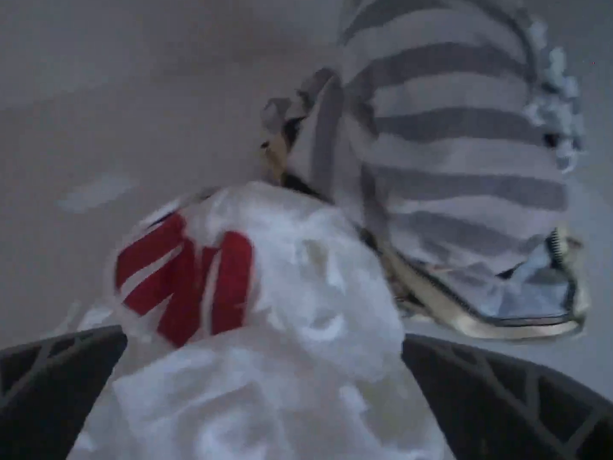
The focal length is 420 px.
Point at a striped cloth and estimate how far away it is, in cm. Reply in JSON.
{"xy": [444, 135], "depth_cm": 17.9}
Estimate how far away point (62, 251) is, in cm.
27.5
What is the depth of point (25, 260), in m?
0.266
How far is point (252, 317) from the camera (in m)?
0.183
